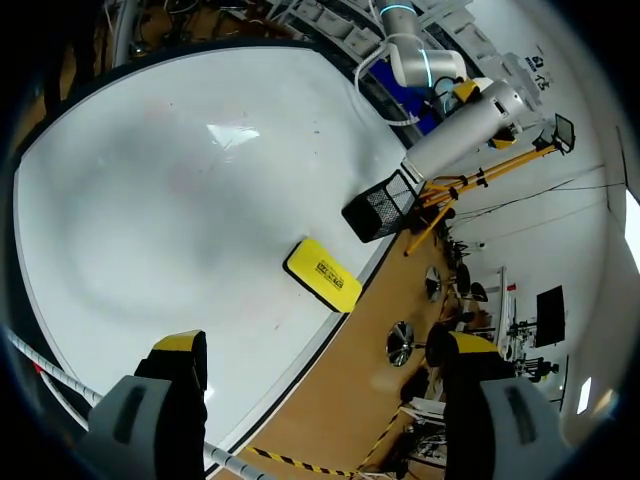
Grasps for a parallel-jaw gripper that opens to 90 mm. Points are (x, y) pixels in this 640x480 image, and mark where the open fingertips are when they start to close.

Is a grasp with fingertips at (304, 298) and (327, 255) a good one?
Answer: Yes

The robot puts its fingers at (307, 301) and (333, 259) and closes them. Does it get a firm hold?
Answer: Yes

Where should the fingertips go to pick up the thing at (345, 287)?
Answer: [[304, 305], [337, 258]]

